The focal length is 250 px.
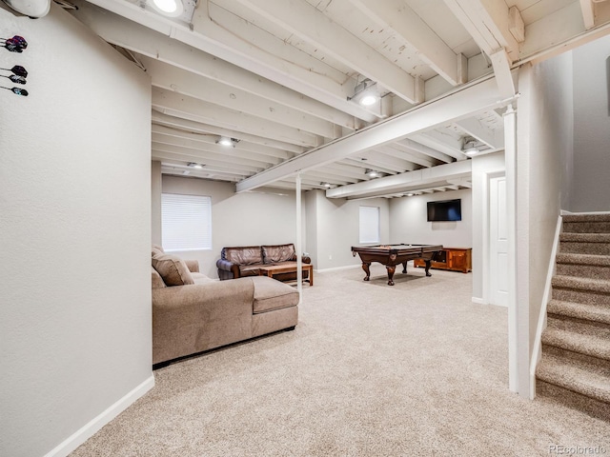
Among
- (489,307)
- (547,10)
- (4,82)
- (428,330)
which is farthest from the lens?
(489,307)

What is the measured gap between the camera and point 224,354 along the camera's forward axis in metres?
2.39

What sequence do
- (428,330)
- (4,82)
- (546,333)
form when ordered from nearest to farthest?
1. (4,82)
2. (546,333)
3. (428,330)

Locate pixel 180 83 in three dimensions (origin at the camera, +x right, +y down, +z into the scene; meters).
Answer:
(-1.05, -1.23, 2.12)

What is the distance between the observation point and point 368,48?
1.84 meters

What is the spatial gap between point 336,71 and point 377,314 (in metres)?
2.96

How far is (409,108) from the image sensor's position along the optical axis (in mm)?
2412

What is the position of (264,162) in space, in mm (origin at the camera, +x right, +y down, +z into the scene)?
(-720, -1177, 4449)

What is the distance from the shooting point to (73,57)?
4.50ft

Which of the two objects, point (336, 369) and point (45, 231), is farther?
point (336, 369)

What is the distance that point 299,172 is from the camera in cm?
399

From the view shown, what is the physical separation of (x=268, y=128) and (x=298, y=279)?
2.38 metres

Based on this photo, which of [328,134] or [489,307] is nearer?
[328,134]

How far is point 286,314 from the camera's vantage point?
284 cm

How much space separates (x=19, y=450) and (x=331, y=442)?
1460 millimetres

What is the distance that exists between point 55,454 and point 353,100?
9.88 ft

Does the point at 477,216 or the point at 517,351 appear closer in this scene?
the point at 517,351

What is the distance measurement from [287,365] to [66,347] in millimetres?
1511

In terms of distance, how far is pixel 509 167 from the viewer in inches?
71.2

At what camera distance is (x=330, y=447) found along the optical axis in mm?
1346

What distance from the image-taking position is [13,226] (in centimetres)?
113

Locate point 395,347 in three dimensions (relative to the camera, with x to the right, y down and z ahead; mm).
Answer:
(896, 1189, 2490)

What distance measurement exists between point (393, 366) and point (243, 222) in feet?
16.5
